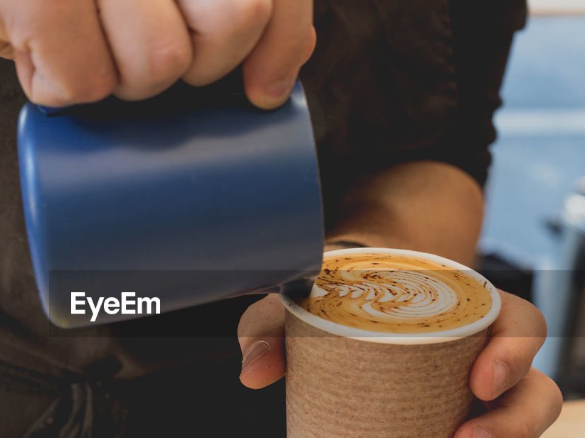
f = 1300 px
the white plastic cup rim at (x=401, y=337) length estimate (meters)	0.078
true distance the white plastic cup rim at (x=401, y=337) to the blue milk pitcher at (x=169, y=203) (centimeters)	9.8
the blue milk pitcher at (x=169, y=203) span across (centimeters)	10.4
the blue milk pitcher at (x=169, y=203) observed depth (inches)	17.8
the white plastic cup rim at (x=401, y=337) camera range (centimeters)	46.9
